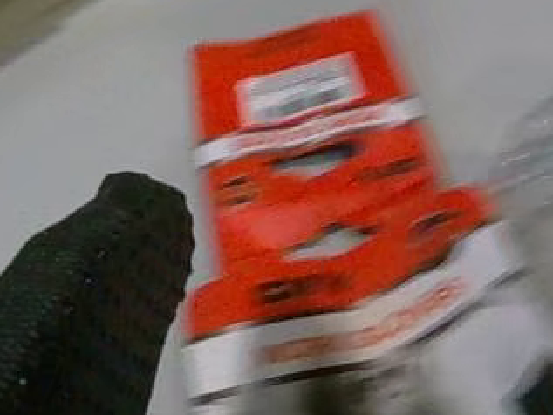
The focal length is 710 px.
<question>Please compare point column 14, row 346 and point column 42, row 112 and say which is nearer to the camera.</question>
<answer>point column 14, row 346</answer>
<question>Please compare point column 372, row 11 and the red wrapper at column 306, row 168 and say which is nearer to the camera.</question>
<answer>red wrapper at column 306, row 168</answer>
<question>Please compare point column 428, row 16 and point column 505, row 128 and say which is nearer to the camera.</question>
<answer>point column 505, row 128</answer>
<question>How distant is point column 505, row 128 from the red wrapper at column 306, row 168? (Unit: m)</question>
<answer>0.055</answer>
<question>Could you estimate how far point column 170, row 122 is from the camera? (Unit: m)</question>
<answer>0.179</answer>
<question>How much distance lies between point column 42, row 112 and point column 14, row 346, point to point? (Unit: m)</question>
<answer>0.125</answer>
